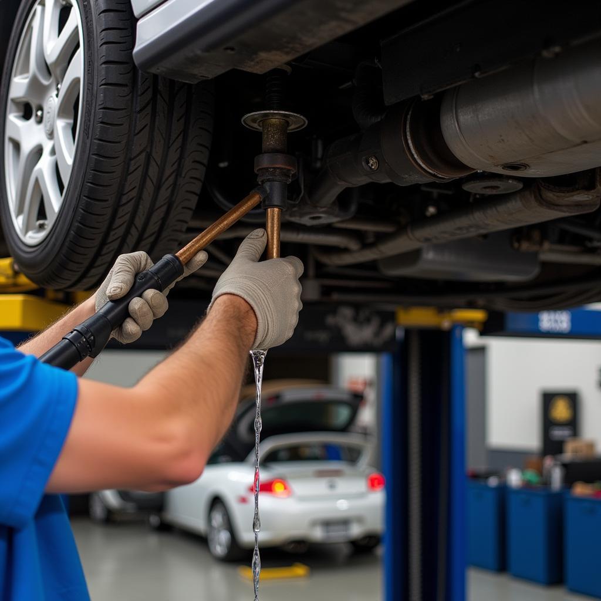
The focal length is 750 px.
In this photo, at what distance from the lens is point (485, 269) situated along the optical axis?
2385mm

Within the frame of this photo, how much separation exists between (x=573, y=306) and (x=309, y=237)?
5.50 ft

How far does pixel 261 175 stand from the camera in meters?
1.49

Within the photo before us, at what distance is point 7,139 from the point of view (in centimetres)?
198

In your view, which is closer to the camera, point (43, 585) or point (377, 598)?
point (43, 585)

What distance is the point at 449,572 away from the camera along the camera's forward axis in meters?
4.19

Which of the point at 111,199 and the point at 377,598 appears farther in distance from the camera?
the point at 377,598

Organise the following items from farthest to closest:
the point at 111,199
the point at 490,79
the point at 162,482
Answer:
1. the point at 111,199
2. the point at 490,79
3. the point at 162,482

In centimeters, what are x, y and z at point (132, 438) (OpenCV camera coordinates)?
(-22, 18, 98)

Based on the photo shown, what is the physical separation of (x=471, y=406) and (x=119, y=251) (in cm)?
993

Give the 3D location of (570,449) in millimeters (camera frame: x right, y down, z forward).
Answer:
(2691, 1487, 7461)

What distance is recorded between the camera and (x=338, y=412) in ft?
25.1

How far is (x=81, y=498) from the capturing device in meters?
9.84

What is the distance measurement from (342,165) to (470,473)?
6.61 metres

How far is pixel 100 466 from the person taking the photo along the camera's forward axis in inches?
38.7

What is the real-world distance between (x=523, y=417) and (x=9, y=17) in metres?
8.83

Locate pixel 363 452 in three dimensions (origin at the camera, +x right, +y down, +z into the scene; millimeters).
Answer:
(661, 1604, 7922)

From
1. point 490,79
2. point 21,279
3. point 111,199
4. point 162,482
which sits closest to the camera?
point 162,482

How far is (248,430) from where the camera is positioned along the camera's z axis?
723 centimetres

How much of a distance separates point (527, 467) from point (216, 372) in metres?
7.02

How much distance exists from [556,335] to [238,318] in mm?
3255

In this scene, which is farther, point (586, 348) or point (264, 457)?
point (586, 348)

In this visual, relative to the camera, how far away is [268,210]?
1482mm
